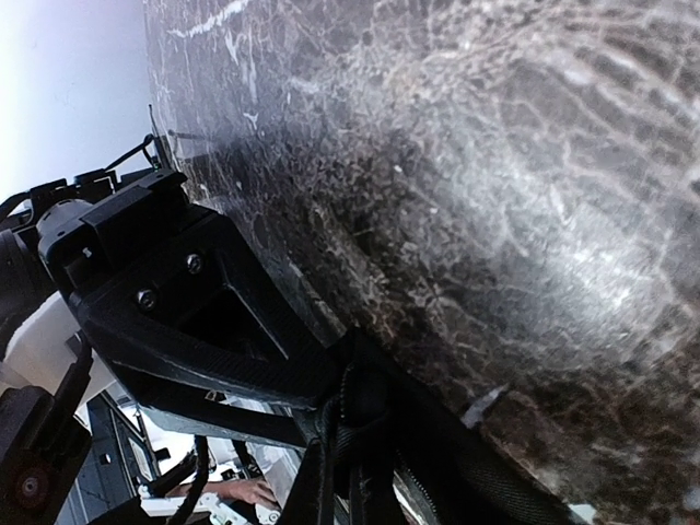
For this image, is the camera closer to the spot at [349, 441] or not, when compared with the spot at [210, 98]?
yes
For this image, is the camera closer to the spot at [378, 113] or not, when compared with the spot at [26, 230]?
yes
How far is it from the spot at [26, 230] over to the spot at [378, 113] in cm? Roughly is fine. Leave out the unit.
22
Q: distance between the spot at [388, 490] and the spot at [210, 98] in cm? Roughly is fine. Leave out the unit.
19
For this image, determine the depth of the spot at [395, 279]. [cm] Roughly is fine. Leave out the unit.
8
